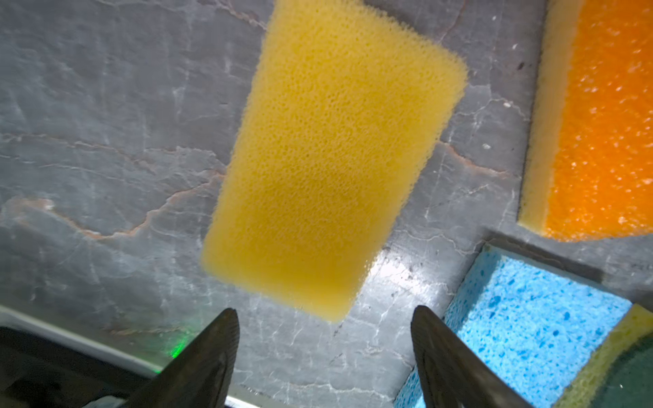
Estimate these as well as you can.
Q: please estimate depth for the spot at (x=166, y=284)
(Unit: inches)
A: about 5.2 inches
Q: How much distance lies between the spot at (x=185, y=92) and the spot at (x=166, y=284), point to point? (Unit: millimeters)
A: about 99 millimeters
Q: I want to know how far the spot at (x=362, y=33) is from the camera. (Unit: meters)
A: about 0.077 meters
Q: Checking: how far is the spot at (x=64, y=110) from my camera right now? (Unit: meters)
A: about 0.108 meters
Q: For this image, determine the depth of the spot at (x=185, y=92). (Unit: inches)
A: about 4.1 inches
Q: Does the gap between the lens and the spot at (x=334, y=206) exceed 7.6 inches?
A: no
